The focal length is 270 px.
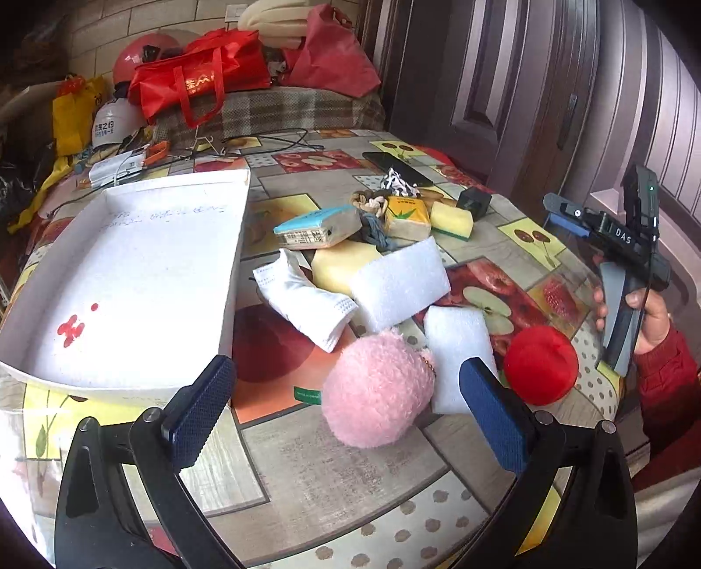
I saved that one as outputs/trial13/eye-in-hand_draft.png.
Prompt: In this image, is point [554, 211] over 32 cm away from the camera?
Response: no

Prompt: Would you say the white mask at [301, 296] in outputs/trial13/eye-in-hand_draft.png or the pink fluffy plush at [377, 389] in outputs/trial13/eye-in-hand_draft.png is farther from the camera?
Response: the white mask

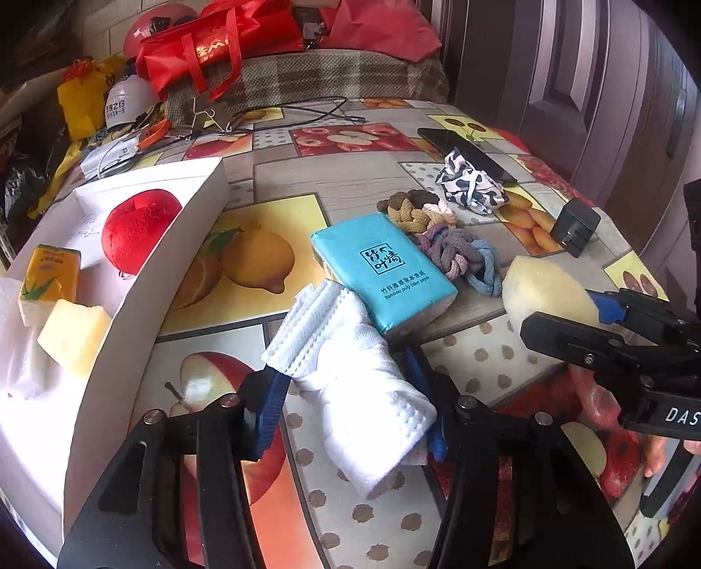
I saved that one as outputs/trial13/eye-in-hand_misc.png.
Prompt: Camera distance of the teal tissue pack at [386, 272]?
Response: 13.1 cm

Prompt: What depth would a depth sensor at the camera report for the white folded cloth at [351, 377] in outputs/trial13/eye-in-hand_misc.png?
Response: 8.8 cm

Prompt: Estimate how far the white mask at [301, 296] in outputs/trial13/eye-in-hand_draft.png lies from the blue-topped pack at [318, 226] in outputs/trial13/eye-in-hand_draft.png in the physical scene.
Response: 6.6 cm

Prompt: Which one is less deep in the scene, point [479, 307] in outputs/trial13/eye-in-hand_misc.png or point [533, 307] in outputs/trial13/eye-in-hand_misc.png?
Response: point [533, 307] in outputs/trial13/eye-in-hand_misc.png

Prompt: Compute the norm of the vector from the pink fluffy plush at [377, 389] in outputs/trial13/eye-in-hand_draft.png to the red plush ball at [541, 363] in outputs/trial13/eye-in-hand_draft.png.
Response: 12.4 cm

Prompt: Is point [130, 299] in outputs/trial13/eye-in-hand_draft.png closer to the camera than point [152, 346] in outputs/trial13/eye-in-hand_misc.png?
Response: no

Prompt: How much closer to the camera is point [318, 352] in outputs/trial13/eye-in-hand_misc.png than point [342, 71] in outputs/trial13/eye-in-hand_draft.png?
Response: 51.7 cm

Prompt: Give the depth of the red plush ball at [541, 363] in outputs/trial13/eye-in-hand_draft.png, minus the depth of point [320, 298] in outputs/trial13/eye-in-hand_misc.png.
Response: 4.3 cm

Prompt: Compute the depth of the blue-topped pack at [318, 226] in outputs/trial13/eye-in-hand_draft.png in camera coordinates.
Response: 21.8 cm

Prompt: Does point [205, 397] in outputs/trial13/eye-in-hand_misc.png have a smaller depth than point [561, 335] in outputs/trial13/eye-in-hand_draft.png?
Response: yes

